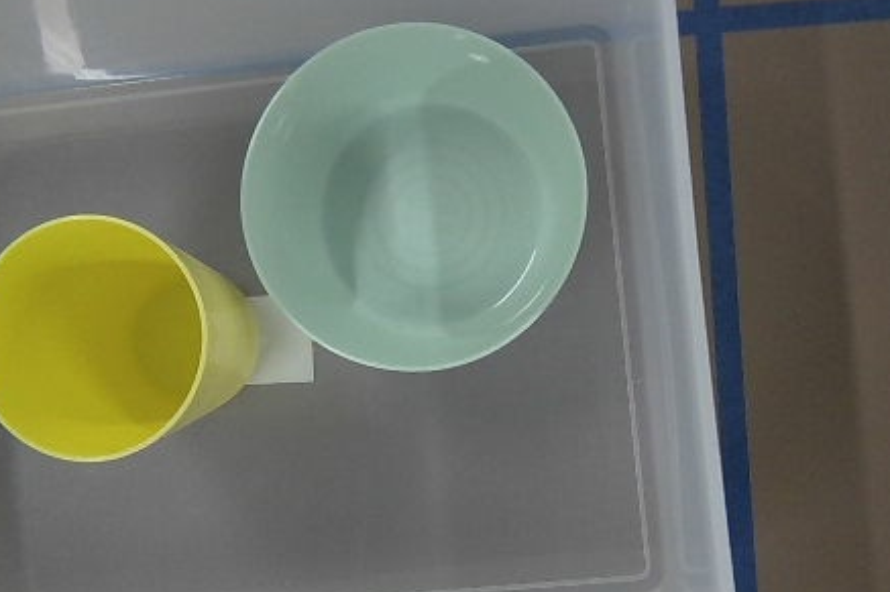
To grasp the pale green bowl, the gripper must open about 120 millimetres.
When the frosted white box and the pale green bowl are compared by distance to the camera, the closer is the frosted white box.
In the real scene, the frosted white box at [701, 365] and the yellow cup at [92, 340] are separated by 222 millimetres, point to point.
